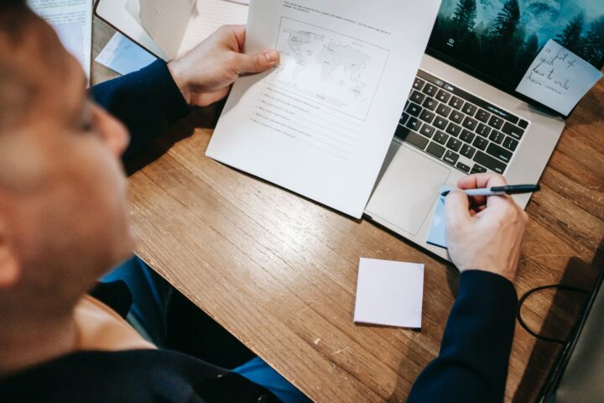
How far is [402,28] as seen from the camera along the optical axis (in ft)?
1.97

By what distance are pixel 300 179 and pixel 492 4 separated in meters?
0.39

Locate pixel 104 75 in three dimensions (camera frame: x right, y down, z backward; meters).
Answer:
(-0.37, -0.24, -0.73)

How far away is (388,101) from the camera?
617mm

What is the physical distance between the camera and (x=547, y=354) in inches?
22.5

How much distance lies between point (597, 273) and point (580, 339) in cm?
18

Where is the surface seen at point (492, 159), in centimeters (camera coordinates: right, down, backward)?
(31, -7, -65)

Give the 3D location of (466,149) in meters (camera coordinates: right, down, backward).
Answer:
(0.27, -0.09, -0.65)

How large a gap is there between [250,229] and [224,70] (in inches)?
10.5

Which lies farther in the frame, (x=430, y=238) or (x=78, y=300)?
(x=430, y=238)

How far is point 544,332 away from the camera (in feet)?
1.90

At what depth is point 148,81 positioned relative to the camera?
0.65 meters

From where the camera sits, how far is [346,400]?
0.55m

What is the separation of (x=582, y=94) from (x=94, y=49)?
85 centimetres

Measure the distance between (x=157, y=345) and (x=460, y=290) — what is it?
56 centimetres

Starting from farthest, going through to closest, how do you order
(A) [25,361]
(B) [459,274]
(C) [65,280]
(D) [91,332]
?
1. (B) [459,274]
2. (D) [91,332]
3. (A) [25,361]
4. (C) [65,280]

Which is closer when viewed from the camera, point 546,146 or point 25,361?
point 25,361

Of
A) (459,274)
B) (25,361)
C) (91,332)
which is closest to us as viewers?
(25,361)

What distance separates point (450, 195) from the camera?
2.00 feet

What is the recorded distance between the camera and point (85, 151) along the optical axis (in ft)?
0.92

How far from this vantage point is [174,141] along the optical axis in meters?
0.70

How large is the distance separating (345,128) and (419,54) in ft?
0.52

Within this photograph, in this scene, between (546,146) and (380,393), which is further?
(546,146)
